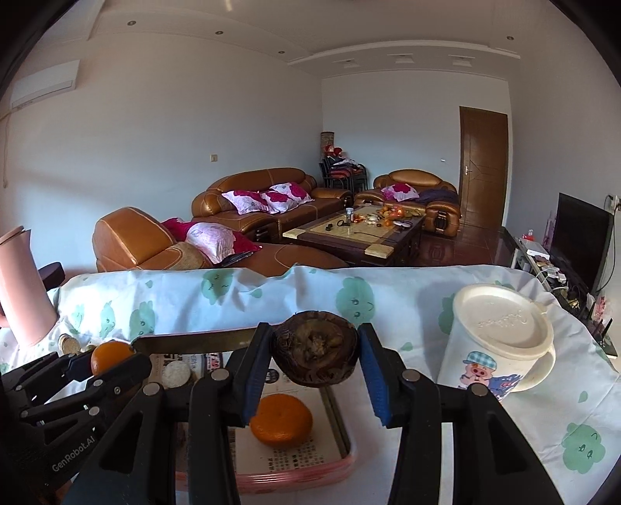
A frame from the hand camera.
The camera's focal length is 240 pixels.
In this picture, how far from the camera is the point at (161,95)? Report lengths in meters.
Approximately 1.65 metres
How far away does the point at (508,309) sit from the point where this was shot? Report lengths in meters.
Approximately 0.15 metres
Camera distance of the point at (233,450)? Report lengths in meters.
Approximately 0.14 metres
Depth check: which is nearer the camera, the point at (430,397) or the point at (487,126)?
The point at (430,397)
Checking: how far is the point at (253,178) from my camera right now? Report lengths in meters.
Approximately 2.80 metres
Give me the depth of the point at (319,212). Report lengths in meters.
Approximately 2.86 metres
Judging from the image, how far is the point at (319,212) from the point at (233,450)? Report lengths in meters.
Approximately 2.84 metres
